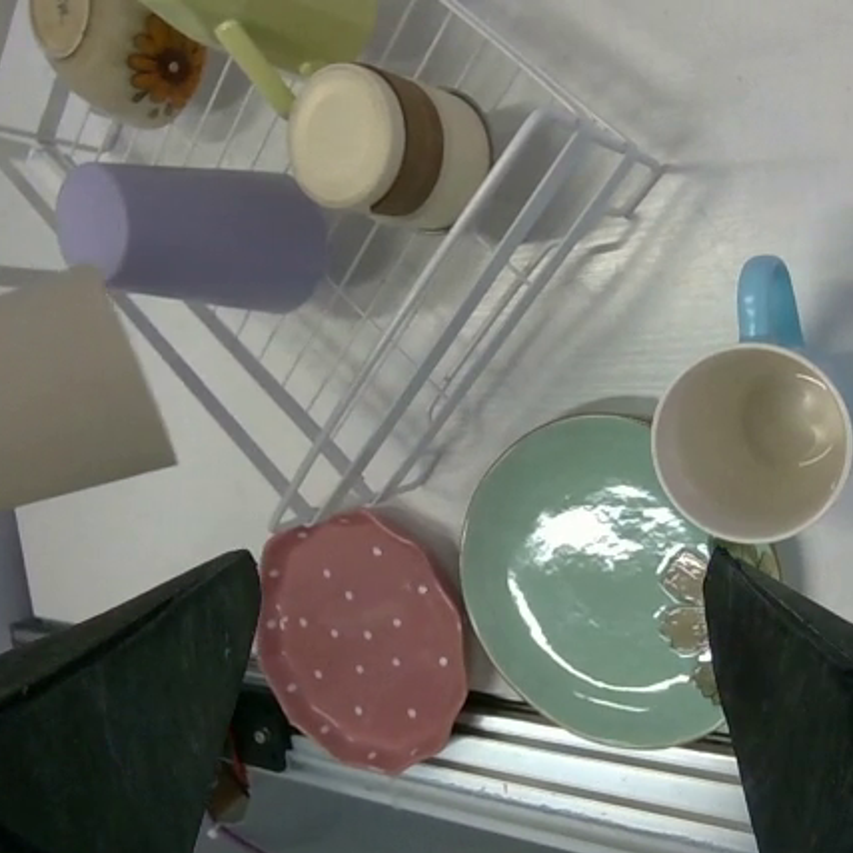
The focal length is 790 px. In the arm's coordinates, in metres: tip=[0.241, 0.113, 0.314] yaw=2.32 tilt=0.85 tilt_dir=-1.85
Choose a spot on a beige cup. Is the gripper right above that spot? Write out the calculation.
Beige cup: at (384, 144)
Spot straight below the gripper: (792, 423)
Gap right in the image: about -0.159 m
Gap up in the image: about 0.129 m
Image right, in the arm's axes = (cos(yaw), sin(yaw)) = (cos(2.32), sin(2.32)) = (-0.681, 0.732)
Image up, in the arm's axes = (-sin(yaw), cos(yaw)) = (-0.732, -0.681)
Move = gap right * image right + gap up * image up = -0.159 * (-0.681, 0.732) + 0.129 * (-0.732, -0.681) = (0.014, -0.204) m
Goal = tip + move = (0.241, 0.113) + (0.014, -0.204) = (0.255, -0.091) m
Length of the move = sqrt(0.014^2 + (-0.204)^2) = 0.204 m
Lined up (within 0.02 m)? 0.204 >= 0.02, so no
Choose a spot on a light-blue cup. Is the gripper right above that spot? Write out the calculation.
Light-blue cup: at (754, 428)
Spot straight below the gripper: (792, 423)
Gap right in the image: about -0.018 m
Gap up in the image: about -0.003 m
Image right, in the arm's axes = (cos(yaw), sin(yaw)) = (cos(2.32), sin(2.32)) = (-0.681, 0.732)
Image up, in the arm's axes = (-sin(yaw), cos(yaw)) = (-0.732, -0.681)
Move = gap right * image right + gap up * image up = -0.018 * (-0.681, 0.732) + (-0.003) * (-0.732, -0.681) = (0.014, -0.011) m
Goal = tip + move = (0.241, 0.113) + (0.014, -0.011) = (0.255, 0.102) m
Length of the move = sqrt(0.014^2 + (-0.011)^2) = 0.018 m
Lined up (within 0.02 m)? 0.018 < 0.02, so yes
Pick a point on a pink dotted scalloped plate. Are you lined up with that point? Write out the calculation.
Pink dotted scalloped plate: at (362, 620)
Spot straight below the gripper: (792, 423)
Gap right in the image: about -0.288 m
Gap up in the image: about -0.160 m
Image right, in the arm's axes = (cos(yaw), sin(yaw)) = (cos(2.32), sin(2.32)) = (-0.681, 0.732)
Image up, in the arm's axes = (-sin(yaw), cos(yaw)) = (-0.732, -0.681)
Move = gap right * image right + gap up * image up = -0.288 * (-0.681, 0.732) + (-0.160) * (-0.732, -0.681) = (0.313, -0.102) m
Goal = tip + move = (0.241, 0.113) + (0.313, -0.102) = (0.554, 0.011) m
Length of the move = sqrt(0.313^2 + (-0.102)^2) = 0.329 m
Lined up (within 0.02 m)? 0.329 >= 0.02, so no
